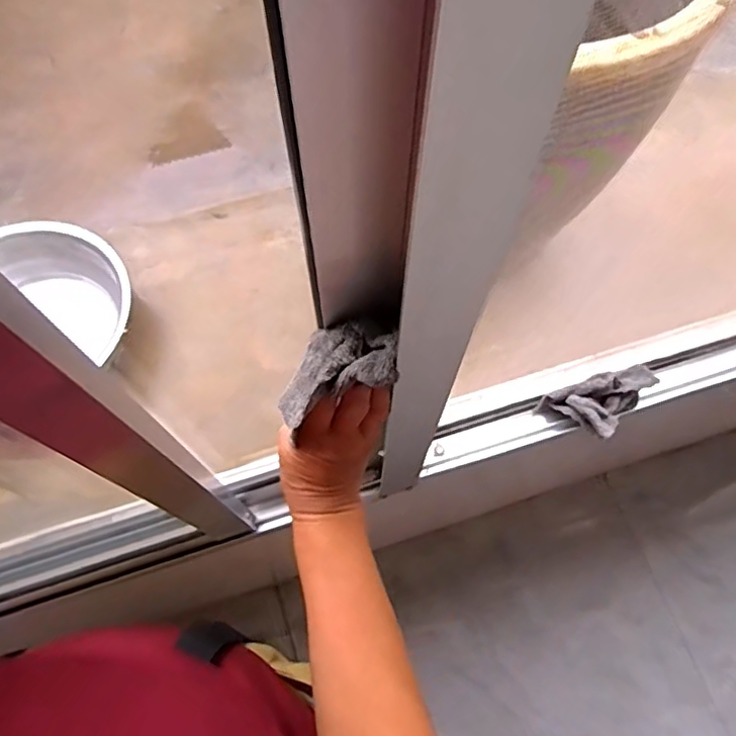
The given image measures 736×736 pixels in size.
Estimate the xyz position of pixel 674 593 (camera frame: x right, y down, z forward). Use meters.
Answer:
(0.728, 0.536, 1.471)

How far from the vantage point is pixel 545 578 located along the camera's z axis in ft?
4.619

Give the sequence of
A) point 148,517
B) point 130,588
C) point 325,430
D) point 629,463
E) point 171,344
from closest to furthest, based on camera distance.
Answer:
point 325,430, point 148,517, point 130,588, point 629,463, point 171,344

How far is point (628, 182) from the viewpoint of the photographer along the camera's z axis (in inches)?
80.87

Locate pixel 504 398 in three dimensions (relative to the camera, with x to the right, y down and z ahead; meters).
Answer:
(0.193, 0.044, 0.876)

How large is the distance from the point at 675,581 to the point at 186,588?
1.146m

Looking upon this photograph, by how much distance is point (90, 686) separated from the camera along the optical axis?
0.311 m

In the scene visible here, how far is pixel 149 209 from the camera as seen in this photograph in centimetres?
195.6

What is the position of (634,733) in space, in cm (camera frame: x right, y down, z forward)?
(55.0, 75.5, 128.1)

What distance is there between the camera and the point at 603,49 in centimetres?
98.7

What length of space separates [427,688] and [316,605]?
1.052 meters

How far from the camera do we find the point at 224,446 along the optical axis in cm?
171.0

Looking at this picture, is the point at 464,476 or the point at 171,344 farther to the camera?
the point at 171,344

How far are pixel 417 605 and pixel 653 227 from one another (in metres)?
1.397

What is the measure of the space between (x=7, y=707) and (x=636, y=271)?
207.2 centimetres

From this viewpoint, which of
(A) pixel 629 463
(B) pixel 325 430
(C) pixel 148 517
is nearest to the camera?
(B) pixel 325 430

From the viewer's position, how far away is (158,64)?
7.396 feet

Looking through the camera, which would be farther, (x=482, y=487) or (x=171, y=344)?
(x=171, y=344)

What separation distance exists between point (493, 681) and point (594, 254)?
4.514 ft

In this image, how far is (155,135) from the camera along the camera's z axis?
1.965 meters

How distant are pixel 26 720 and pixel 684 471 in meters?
1.550

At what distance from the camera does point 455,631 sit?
4.559 ft

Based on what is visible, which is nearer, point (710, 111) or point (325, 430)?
point (325, 430)
